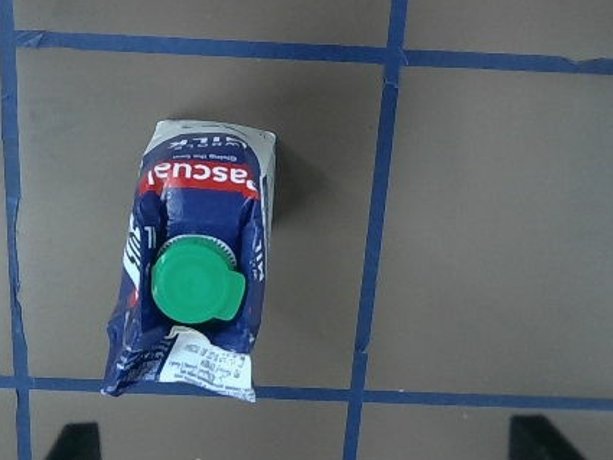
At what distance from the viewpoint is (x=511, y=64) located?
1.384 feet

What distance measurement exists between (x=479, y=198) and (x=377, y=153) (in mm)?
75

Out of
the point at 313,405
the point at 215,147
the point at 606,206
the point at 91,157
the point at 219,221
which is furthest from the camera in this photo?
the point at 313,405

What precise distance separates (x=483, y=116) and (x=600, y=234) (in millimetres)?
117

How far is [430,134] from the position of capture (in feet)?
1.42

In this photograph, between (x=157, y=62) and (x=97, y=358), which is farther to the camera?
(x=97, y=358)

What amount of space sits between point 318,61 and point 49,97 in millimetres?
169

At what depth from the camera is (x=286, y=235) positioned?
1.471ft

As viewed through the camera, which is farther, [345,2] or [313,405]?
[313,405]

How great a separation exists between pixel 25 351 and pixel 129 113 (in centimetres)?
18.7

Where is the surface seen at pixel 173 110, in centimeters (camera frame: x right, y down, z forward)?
(-8.3, -7.5, 41.4)

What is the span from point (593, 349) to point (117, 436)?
34.6 centimetres

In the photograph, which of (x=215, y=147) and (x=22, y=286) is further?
(x=22, y=286)

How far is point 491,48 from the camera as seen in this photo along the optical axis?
1.369ft

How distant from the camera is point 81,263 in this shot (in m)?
0.44

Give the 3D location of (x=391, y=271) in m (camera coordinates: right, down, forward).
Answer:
(0.057, 0.028, 0.463)

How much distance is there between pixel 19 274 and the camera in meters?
0.44

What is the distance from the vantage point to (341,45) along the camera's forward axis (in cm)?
40.9

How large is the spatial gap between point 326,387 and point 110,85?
257mm

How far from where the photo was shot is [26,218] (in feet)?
1.41

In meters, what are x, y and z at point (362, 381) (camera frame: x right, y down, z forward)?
(0.039, 0.107, 0.490)

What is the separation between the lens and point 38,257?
440mm

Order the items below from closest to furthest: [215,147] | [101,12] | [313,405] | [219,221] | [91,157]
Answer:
[219,221] → [215,147] → [101,12] → [91,157] → [313,405]
